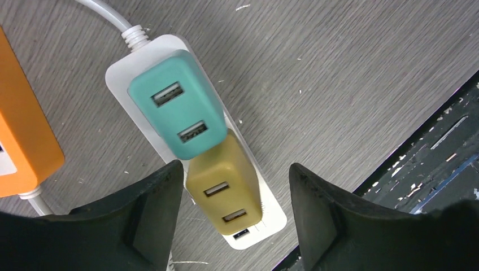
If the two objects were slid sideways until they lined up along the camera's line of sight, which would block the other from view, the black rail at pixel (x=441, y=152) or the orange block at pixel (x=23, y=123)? the orange block
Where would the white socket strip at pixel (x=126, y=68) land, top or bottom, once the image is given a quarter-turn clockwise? top
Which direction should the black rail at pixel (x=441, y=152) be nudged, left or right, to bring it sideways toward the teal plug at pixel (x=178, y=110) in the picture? left
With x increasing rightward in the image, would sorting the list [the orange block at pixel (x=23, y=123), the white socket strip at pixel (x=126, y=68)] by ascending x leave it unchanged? yes
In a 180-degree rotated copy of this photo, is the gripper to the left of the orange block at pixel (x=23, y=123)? yes
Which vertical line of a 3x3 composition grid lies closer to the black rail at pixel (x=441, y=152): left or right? right
